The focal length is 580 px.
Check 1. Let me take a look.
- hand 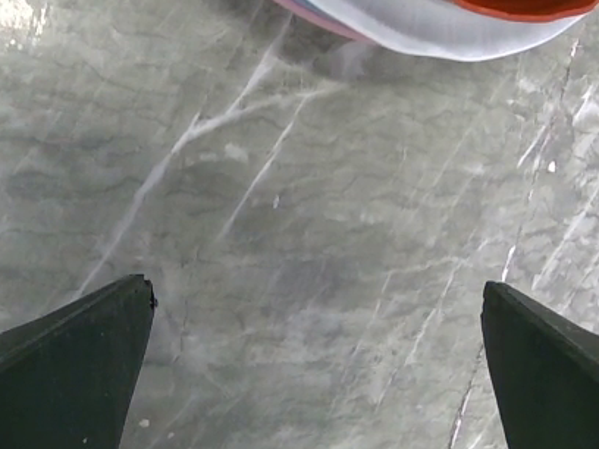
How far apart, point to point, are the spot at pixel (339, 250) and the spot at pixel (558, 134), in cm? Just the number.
12.7
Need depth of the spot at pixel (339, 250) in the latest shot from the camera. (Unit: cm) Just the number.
22.4
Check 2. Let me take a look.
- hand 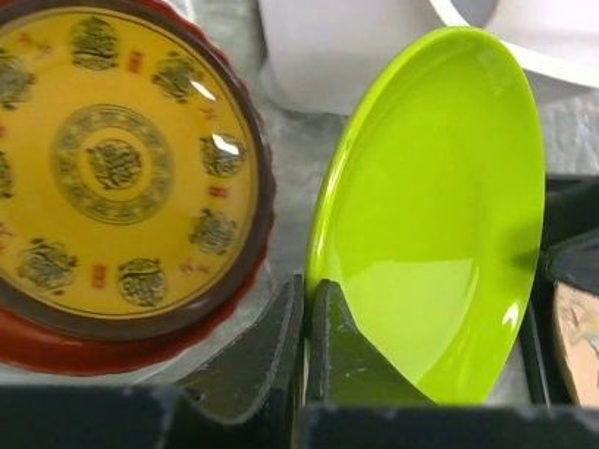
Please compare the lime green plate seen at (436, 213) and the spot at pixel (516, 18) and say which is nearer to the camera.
lime green plate seen at (436, 213)
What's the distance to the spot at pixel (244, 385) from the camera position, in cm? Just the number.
8.1
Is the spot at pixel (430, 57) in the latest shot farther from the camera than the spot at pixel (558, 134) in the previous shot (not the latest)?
No
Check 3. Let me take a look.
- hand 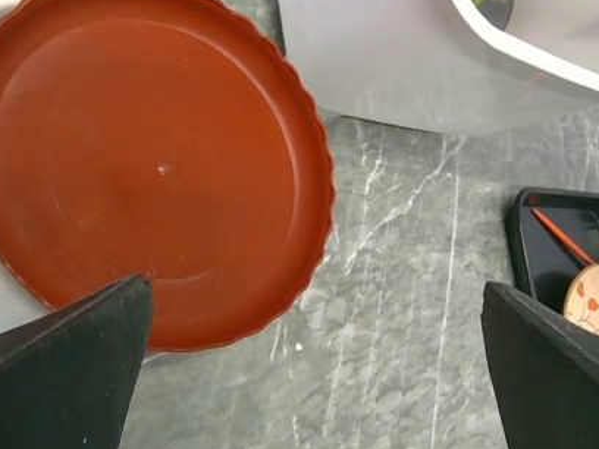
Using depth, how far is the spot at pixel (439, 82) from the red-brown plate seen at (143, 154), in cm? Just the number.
18.2
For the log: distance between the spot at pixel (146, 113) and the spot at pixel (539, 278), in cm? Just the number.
44.8
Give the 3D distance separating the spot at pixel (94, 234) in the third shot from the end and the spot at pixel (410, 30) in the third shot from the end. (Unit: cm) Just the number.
11.4
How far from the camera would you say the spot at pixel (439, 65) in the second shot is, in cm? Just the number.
18.8
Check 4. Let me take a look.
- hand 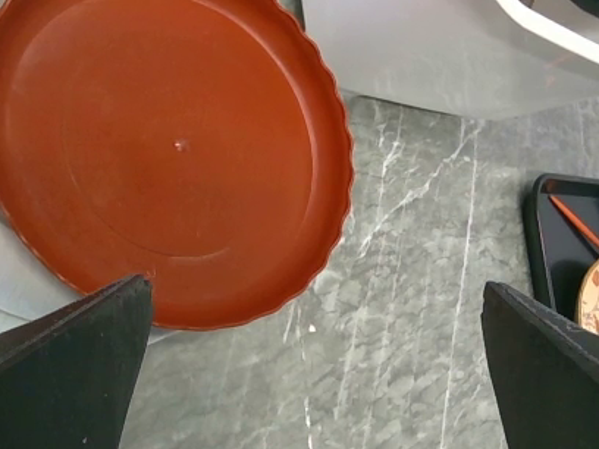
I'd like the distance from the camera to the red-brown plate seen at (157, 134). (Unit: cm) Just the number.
26.6
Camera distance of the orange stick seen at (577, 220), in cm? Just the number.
59.5
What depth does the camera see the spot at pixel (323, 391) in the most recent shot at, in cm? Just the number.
36.7
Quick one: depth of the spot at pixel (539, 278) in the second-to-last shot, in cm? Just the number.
57.3
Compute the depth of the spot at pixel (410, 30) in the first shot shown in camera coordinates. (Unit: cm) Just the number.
16.3
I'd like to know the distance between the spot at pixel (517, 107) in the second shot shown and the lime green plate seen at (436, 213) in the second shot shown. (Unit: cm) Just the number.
5.2
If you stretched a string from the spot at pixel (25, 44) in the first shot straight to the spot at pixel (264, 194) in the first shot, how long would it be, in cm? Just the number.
8.6
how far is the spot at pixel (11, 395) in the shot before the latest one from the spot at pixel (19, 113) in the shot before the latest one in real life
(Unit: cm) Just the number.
18.3
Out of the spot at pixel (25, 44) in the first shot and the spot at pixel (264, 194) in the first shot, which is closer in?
spot at pixel (25, 44) in the first shot
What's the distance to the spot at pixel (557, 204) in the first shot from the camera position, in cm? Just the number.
27.4
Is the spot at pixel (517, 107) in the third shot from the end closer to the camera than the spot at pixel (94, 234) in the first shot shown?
No
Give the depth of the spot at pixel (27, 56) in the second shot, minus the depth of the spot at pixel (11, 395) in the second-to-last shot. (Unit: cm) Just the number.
15.6
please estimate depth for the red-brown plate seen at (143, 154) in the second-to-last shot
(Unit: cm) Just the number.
27.4
